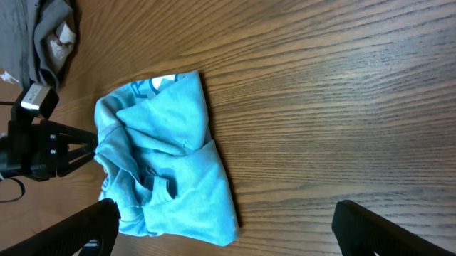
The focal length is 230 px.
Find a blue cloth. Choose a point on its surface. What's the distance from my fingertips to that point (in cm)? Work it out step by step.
Where the fingertips would meet: at (225, 211), depth: about 9.5 cm
Blue cloth: at (165, 184), depth: about 27.7 cm
Ahead = object depth - fingertip depth = 27.7 - 9.5 = 18.2 cm
Right of the fingertips: about -7.2 cm
Down from the fingertips: about 3.4 cm
Distance = sqrt(ahead^2 + right^2 + down^2) = sqrt(18.2^2 + (-7.2)^2 + 3.4^2) = 19.9 cm
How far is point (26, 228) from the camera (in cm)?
73.9
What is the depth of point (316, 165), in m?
0.213
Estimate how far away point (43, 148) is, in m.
0.296
